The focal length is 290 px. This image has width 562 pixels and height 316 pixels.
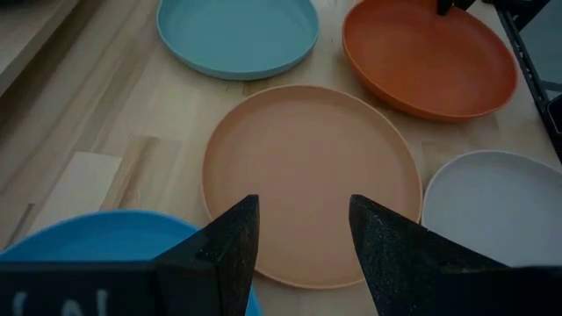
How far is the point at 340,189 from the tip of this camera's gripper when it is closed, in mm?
146

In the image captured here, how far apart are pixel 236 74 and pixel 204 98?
0.041 metres

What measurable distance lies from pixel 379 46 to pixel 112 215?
329 millimetres

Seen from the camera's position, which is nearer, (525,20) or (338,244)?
(338,244)

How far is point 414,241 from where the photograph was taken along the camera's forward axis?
6.8cm

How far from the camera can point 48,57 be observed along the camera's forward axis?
28.1 cm

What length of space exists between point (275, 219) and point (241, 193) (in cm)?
3.6

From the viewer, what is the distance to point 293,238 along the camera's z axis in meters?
0.224

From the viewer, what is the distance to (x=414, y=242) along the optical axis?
68mm

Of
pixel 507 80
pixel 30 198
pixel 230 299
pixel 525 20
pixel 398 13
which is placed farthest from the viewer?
pixel 525 20

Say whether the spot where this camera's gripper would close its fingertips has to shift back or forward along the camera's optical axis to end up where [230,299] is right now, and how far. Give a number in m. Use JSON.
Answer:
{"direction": "back", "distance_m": 0.041}

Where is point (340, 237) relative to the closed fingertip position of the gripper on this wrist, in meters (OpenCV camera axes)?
(0.036, 0.043, 0.119)

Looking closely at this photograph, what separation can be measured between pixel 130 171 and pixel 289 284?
156 millimetres

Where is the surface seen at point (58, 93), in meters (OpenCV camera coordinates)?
(-0.209, -0.063, 0.262)

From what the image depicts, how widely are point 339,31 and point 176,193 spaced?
0.275m

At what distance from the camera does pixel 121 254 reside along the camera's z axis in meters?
0.200

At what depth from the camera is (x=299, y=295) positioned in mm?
205

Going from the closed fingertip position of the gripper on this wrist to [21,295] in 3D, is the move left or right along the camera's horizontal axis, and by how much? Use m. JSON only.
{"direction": "left", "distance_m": 0.042}

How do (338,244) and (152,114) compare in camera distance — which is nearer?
(338,244)

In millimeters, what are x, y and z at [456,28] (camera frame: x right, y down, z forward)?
(223, -170, 362)

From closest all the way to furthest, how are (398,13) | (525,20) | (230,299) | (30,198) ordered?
(230,299), (30,198), (398,13), (525,20)

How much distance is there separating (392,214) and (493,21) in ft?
1.523

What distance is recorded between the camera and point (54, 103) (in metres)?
0.257

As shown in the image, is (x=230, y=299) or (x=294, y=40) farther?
(x=294, y=40)

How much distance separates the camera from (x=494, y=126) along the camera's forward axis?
0.307 m

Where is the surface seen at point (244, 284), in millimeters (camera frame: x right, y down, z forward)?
(-11, 36, 83)

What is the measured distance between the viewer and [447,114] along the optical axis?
0.897 feet
